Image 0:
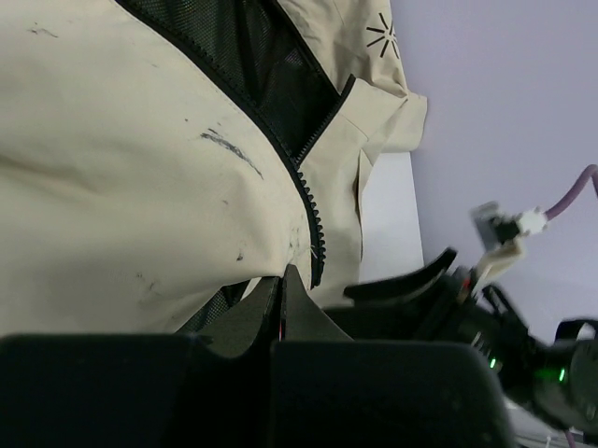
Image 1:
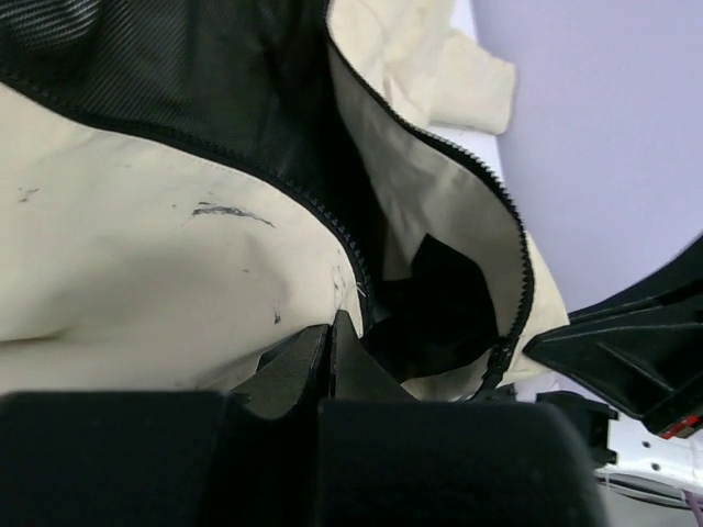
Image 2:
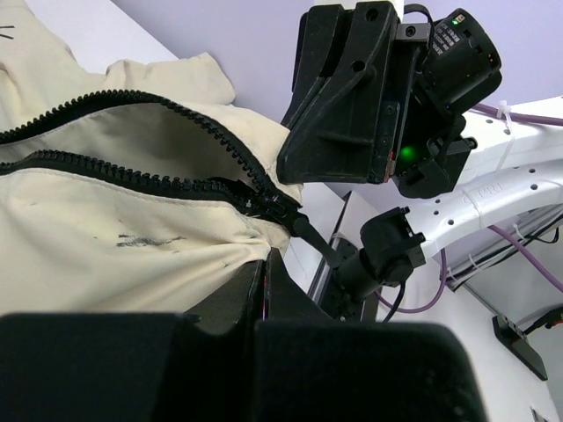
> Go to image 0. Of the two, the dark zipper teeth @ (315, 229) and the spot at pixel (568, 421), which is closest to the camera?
the dark zipper teeth @ (315, 229)
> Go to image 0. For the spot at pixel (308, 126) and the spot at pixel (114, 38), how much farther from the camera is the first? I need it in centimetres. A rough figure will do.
about 31 cm
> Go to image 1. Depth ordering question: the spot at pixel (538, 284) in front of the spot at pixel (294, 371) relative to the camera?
no
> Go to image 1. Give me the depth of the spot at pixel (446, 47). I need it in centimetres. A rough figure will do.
about 56 cm
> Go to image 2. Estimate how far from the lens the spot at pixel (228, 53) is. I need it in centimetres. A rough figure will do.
about 71 cm
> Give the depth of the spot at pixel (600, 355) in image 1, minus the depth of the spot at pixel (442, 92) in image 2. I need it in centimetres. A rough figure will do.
-5 cm
